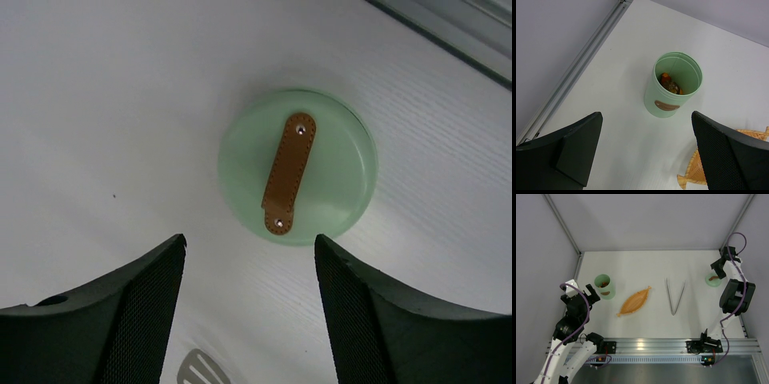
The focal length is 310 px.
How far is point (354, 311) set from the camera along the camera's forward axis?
0.093 meters

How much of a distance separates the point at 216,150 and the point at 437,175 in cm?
15.3

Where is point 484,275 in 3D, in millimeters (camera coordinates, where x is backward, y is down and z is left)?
(-213, 56, -157)

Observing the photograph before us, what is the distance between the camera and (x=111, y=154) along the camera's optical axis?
0.860ft

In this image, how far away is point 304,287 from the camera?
25.2cm

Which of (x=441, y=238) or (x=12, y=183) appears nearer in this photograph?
(x=441, y=238)

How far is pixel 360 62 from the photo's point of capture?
193 mm

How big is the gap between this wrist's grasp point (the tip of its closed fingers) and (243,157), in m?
0.077

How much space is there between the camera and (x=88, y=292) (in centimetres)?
8.0

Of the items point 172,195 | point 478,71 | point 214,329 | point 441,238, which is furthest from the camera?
point 214,329

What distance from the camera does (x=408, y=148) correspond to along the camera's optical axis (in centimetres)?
20.1

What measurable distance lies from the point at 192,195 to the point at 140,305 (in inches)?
6.59

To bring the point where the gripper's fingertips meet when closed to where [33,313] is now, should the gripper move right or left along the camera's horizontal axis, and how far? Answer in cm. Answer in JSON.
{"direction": "left", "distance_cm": 3.7}

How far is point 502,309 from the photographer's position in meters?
0.217

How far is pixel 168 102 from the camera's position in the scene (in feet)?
0.770

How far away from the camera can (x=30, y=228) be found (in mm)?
317

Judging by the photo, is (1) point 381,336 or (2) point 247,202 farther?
(2) point 247,202

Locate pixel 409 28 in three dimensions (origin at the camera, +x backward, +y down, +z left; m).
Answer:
(-0.183, -0.098, -0.090)

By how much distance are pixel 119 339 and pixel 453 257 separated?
21.9 cm

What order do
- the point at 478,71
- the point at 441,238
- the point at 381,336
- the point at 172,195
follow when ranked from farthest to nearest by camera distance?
the point at 172,195 → the point at 441,238 → the point at 478,71 → the point at 381,336

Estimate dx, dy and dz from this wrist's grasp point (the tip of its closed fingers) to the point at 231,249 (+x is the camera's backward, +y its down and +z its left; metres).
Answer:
(-0.111, 0.026, 0.016)

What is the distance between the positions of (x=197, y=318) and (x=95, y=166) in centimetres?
16.5

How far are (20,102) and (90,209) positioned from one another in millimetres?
109

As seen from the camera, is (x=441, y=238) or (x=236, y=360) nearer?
(x=441, y=238)

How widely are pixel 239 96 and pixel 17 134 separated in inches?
8.52

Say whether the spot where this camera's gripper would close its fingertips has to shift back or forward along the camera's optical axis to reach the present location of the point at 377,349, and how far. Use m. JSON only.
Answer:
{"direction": "back", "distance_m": 0.073}

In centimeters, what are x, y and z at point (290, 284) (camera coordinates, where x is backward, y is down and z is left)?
(-25.5, 7.4, -2.8)
